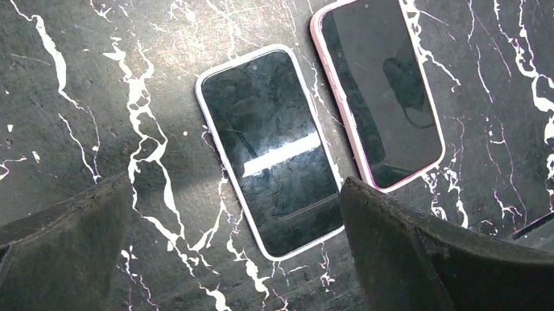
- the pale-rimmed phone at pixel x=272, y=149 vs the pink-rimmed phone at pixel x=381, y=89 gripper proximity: The pale-rimmed phone.
